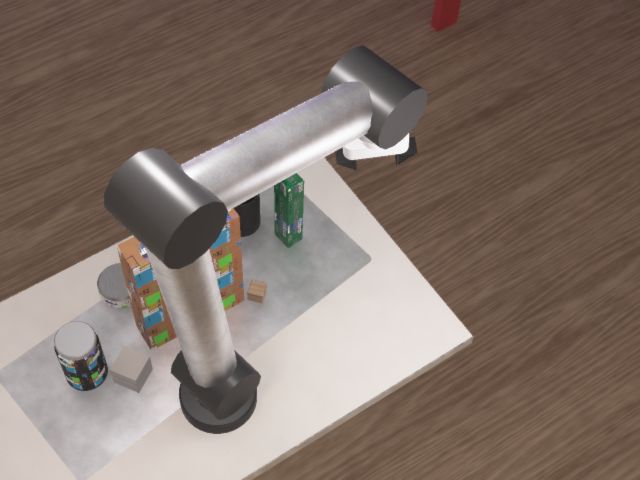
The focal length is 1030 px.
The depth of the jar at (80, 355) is 1.8 m.
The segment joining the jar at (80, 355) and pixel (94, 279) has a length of 0.3 m.
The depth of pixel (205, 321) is 1.5 m.
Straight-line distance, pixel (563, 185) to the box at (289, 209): 1.5 m.
